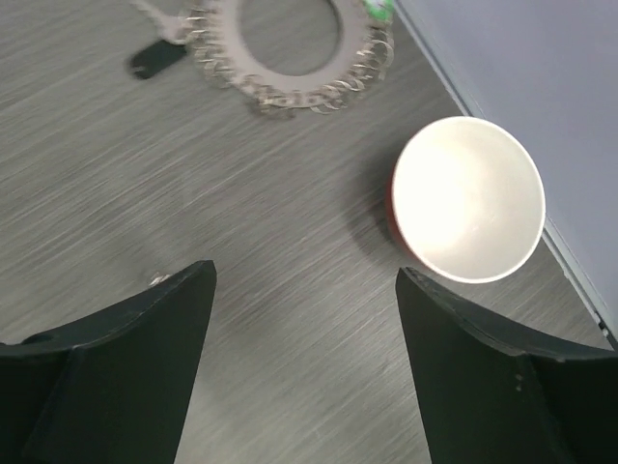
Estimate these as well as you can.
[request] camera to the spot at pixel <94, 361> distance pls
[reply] 68 mm from the camera.
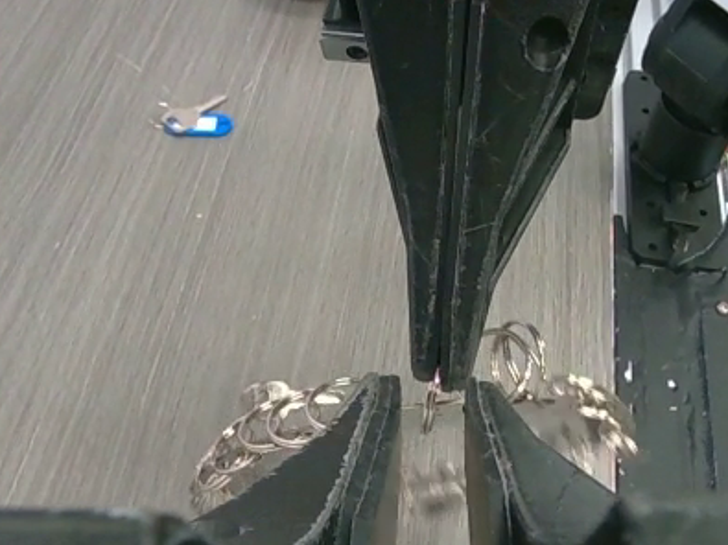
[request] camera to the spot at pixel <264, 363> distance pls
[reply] 448 mm from the camera.
